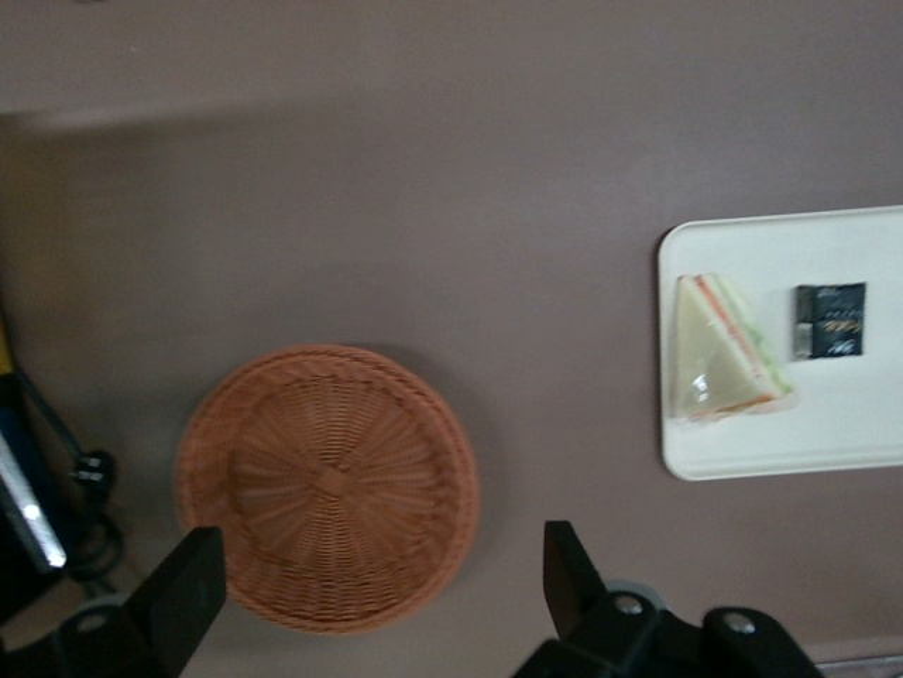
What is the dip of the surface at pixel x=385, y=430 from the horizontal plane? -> 7°.
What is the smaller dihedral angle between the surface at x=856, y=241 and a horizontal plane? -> 0°.
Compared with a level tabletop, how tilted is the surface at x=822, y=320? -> 8°.
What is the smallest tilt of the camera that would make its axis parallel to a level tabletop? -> 83°.
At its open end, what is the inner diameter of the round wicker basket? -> 273 mm.
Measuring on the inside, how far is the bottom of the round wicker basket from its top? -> 47 mm.
